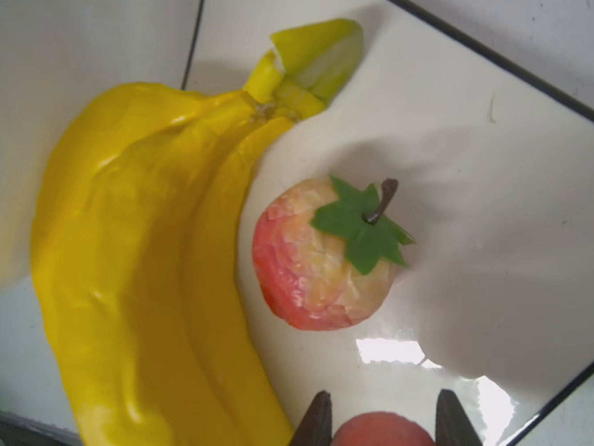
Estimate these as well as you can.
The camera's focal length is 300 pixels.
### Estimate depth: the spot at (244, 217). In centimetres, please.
Roughly 16.3 cm

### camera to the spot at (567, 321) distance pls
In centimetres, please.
Roughly 9.2 cm

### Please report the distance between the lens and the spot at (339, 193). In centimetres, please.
Roughly 10.0 cm

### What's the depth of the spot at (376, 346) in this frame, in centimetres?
Roughly 13.4 cm

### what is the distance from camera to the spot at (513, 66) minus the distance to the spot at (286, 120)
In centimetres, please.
Roughly -3.6 cm

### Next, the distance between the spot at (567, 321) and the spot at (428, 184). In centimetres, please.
Roughly 7.1 cm

